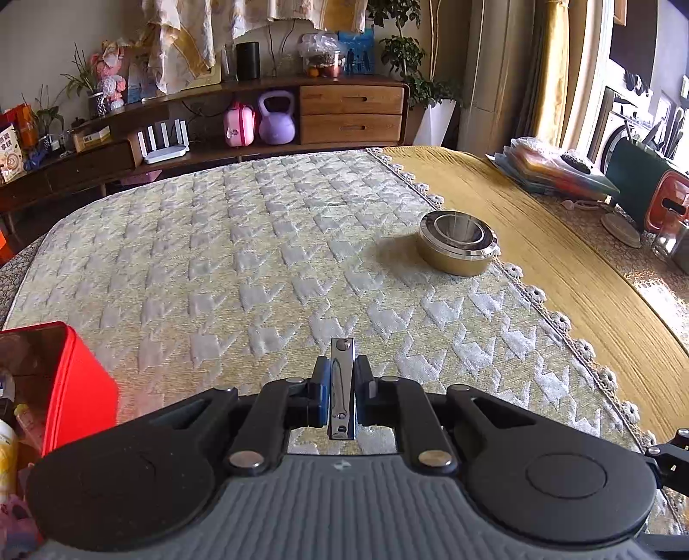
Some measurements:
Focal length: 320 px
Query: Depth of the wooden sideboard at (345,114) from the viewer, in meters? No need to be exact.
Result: About 1.36 m.
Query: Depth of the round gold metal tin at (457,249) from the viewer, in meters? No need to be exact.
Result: About 0.27 m.
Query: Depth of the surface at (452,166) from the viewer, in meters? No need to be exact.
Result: About 0.47 m.
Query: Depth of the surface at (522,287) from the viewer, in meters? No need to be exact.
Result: About 0.26 m.
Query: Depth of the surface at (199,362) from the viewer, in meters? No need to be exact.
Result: About 0.20 m.
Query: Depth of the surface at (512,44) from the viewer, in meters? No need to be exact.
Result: About 1.08 m.
